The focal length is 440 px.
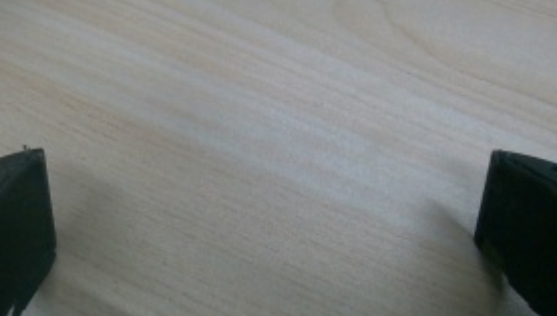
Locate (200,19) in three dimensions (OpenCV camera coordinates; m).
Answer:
(-0.023, -0.040, 0.122)

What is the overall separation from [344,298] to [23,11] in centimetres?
11.6

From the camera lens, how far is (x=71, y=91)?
0.355ft

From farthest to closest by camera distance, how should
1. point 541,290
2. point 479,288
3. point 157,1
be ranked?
1. point 157,1
2. point 479,288
3. point 541,290

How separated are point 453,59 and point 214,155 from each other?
0.233 ft

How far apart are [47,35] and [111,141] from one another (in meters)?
0.040

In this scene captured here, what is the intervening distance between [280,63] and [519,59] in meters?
0.066

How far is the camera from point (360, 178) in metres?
0.107

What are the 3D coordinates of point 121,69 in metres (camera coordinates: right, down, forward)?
(-0.042, -0.024, 0.113)

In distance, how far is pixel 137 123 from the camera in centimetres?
10.6

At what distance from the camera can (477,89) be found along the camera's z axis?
0.397ft

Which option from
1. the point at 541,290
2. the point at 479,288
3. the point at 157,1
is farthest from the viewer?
the point at 157,1

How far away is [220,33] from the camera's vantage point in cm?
12.1

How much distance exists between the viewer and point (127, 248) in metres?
0.094

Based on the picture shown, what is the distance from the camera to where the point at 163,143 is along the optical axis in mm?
105

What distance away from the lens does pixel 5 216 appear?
6.4 cm

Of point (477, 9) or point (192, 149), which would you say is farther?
point (477, 9)

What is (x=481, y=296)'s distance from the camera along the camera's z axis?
0.323 ft

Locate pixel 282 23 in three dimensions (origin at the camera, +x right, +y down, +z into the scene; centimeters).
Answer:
(0.1, -3.9, 12.4)

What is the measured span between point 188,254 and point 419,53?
82mm

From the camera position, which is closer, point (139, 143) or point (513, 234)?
point (513, 234)

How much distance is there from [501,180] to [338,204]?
0.034 m

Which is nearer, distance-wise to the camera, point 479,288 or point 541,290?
point 541,290
